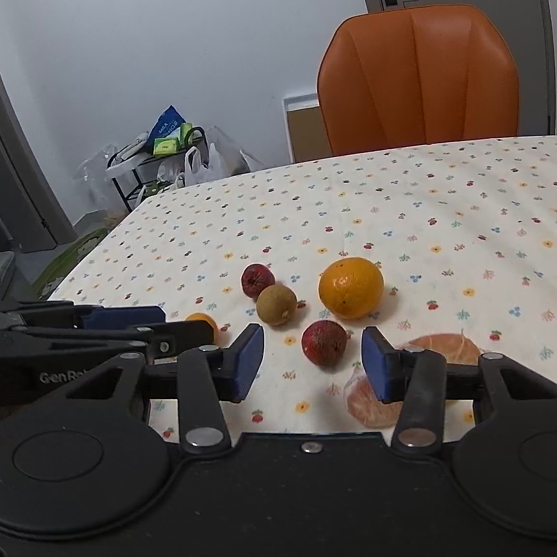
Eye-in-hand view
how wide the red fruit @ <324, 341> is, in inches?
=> 1.0 inches or so.
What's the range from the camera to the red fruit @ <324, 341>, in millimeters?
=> 195 millimeters from the camera.
